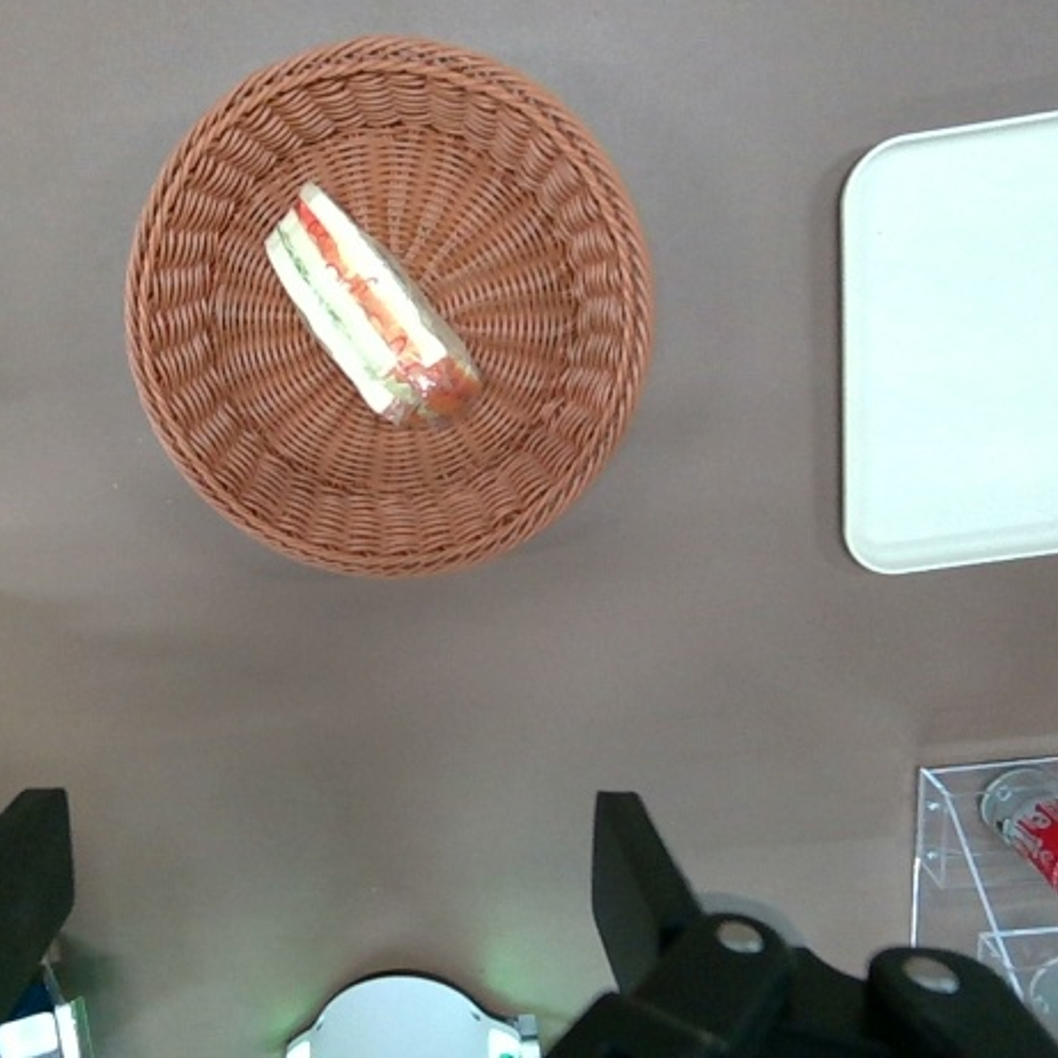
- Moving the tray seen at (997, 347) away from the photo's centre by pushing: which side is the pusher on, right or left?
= left
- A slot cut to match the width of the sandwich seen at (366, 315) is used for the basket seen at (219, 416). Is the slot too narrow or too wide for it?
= too narrow
